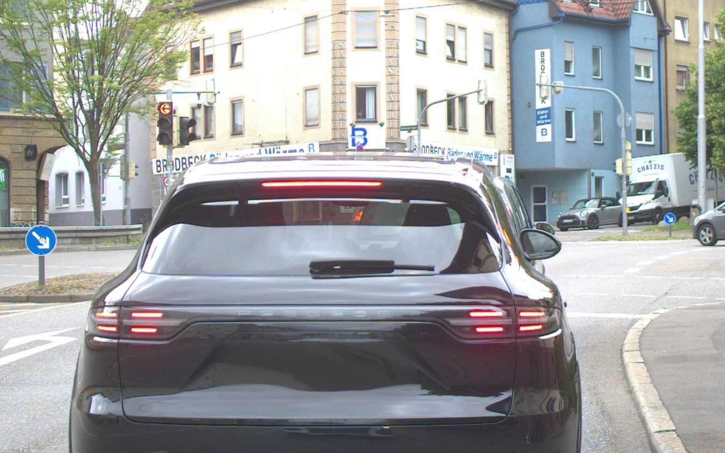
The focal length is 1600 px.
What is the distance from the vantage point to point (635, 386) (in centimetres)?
1178

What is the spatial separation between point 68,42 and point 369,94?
50.7 ft

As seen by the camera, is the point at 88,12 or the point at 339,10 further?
the point at 339,10

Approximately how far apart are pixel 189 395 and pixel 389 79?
63.7 m

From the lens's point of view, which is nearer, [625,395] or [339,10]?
[625,395]

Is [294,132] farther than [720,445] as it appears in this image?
Yes

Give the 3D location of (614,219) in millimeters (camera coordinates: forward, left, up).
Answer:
(70827, -11176, 287)

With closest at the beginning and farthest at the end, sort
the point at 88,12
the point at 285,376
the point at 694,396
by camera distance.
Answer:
the point at 285,376
the point at 694,396
the point at 88,12

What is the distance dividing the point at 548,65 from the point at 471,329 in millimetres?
73595

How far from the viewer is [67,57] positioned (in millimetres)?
58099

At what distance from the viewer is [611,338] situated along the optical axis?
15621mm

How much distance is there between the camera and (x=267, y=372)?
5612mm

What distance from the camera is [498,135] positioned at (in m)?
76.1

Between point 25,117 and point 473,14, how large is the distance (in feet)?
82.4

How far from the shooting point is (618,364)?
13.3m

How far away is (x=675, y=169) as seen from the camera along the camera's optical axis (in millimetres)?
76600

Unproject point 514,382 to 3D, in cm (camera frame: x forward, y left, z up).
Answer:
(557, -53, -54)

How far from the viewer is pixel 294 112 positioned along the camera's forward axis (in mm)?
72220

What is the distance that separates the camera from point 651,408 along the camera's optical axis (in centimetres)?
1034

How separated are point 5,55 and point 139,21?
8773mm

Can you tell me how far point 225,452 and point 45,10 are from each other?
48448 mm

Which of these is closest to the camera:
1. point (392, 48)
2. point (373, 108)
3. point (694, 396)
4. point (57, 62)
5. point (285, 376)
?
point (285, 376)

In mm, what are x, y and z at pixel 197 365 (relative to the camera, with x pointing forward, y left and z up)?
(5649, 584, -490)
